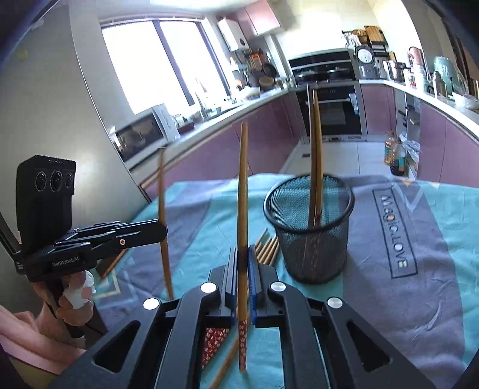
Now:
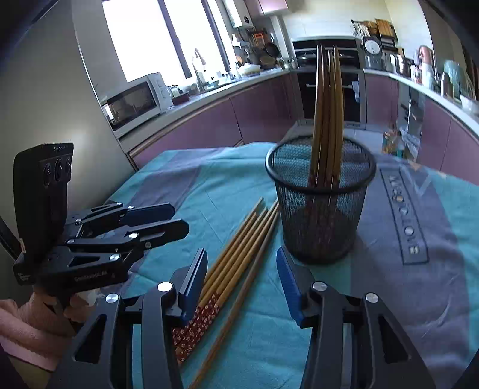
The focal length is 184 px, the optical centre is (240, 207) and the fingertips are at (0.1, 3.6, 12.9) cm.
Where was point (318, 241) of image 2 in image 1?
[314, 265]
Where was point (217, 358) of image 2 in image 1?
[231, 365]
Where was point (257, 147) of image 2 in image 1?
[260, 179]
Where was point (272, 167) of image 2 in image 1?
[268, 210]
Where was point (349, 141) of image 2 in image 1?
[331, 177]
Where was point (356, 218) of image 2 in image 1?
[341, 244]
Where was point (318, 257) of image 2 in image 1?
[314, 278]
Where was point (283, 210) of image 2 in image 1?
[281, 242]
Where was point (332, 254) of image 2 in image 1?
[325, 274]
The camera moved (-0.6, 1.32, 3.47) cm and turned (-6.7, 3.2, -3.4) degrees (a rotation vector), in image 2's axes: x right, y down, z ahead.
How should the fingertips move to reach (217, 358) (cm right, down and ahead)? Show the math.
Same point in image 1: (231, 365)
Lens distortion: too large to triangulate
Depth ~ 11.1 cm
Right of the camera ~ -1.9 cm
Down from the camera ~ 12.3 cm
From the fingertips = (right, down, depth) - fingertips = (-1.9, 12.3, 11.1) - (0.1, 3.6, 12.9) = (-2.0, 8.7, -1.8) cm
Would closing now pinch that exact spot? no
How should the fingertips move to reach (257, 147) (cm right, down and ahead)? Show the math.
Same point in image 1: (260, 179)
Lens distortion: too large to triangulate
Depth ~ 32.7 cm
Right of the camera ~ 3.0 cm
Down from the camera ~ -11.0 cm
From the fingertips = (right, down, depth) - fingertips = (3.0, -11.0, 32.7) - (0.1, 3.6, 12.9) = (2.9, -14.6, 19.8) cm
Would closing now pinch that exact spot? no
